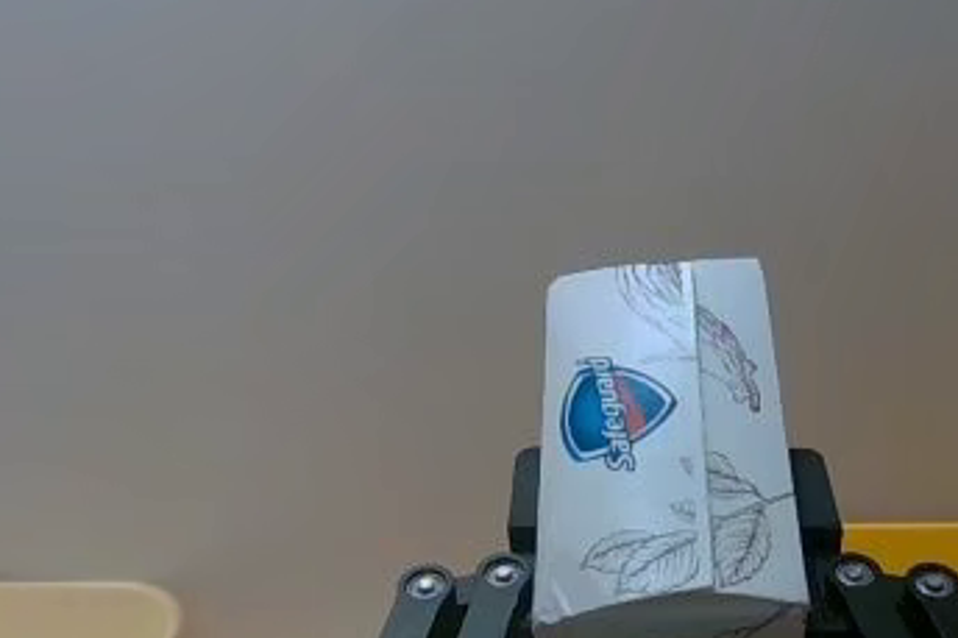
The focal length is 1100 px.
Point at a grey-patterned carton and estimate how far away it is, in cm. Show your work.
Pixel: (672, 569)
Edges: (542, 494), (790, 484)
Apparent size = sqrt((790 - 542)^2 + (494 - 484)^2) = 248 px
True size: about 3.4 cm
Distance from the camera = focal length * true size / apparent size = 1100 * 3.4 / 248 = 15.1 cm
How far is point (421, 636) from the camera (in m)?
0.145
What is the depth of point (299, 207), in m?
0.440
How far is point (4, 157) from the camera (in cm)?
46.0
